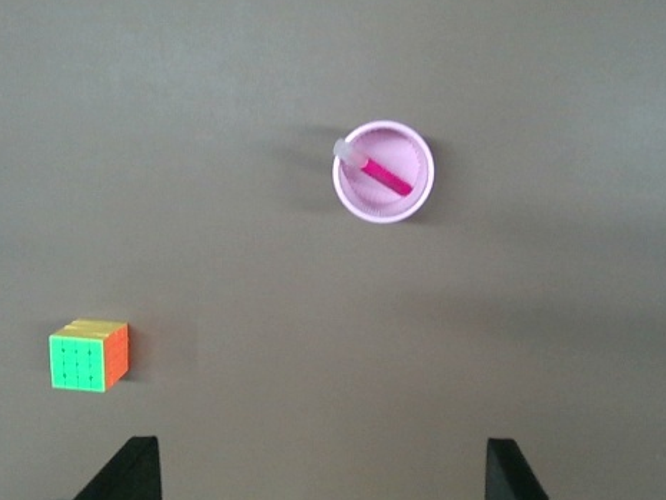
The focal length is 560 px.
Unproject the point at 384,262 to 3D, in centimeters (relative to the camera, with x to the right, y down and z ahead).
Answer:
(5.7, 1.4, 61.1)

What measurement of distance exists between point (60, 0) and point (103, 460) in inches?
20.76

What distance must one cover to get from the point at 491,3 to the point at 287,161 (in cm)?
26.1

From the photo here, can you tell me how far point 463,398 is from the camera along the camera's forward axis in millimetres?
633

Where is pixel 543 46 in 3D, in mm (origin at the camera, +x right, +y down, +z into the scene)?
(213, -205, 553)

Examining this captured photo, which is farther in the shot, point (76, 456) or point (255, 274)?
point (76, 456)

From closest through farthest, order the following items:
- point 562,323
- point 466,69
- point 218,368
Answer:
point 466,69, point 562,323, point 218,368

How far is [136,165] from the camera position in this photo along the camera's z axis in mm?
613

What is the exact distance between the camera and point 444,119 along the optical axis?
576 mm

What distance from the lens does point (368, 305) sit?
0.622m

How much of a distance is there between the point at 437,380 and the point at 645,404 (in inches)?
9.50

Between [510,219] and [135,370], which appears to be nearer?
[510,219]

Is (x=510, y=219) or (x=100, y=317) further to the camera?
(x=100, y=317)

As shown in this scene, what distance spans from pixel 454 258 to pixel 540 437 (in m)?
0.240

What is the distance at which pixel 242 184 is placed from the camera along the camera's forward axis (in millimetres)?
607

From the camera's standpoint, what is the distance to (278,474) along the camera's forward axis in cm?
67.2

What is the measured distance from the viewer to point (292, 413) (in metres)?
0.655

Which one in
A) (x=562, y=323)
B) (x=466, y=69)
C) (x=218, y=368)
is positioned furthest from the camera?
(x=218, y=368)

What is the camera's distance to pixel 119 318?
650mm

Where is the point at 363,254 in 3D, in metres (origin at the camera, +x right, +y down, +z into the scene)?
(0.034, 0.005, 0.611)

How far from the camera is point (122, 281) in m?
0.641

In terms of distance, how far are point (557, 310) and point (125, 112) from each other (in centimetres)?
51.7

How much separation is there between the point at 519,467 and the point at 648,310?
559 millimetres
